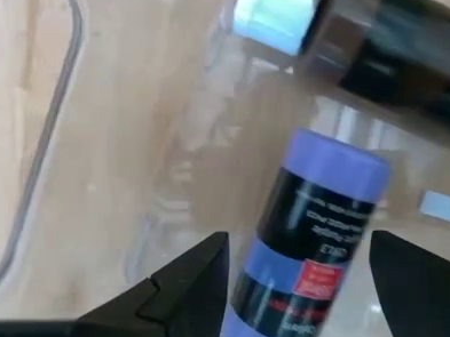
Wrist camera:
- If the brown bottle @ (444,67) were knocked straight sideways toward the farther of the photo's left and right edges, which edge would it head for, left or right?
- left
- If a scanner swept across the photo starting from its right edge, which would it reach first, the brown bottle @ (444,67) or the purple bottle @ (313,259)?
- the brown bottle
